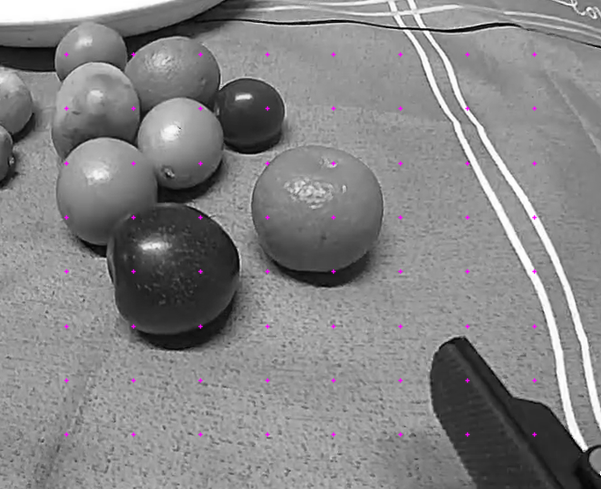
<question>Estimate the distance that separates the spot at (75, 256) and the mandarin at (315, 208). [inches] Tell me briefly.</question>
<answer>It comes to 3.5in.</answer>
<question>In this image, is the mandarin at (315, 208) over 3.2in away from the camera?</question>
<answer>Yep.</answer>
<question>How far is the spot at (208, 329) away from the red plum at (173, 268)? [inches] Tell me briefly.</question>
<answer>About 1.2in, straight-line.</answer>
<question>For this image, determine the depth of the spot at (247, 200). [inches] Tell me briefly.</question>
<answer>That's 8.7in.</answer>
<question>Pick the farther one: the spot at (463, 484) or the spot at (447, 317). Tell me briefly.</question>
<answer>Farther: the spot at (447, 317)</answer>
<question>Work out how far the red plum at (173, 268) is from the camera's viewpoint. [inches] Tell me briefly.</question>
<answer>Maybe 6.1in.</answer>
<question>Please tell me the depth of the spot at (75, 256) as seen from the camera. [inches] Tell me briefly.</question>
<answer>It's 7.5in away.</answer>
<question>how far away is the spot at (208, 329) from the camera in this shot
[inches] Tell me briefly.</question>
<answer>Close to 7.0in.</answer>
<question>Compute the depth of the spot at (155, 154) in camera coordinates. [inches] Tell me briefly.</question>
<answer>Estimated at 8.0in.</answer>
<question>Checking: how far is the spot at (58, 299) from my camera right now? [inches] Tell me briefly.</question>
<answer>Its depth is about 7.0in.</answer>
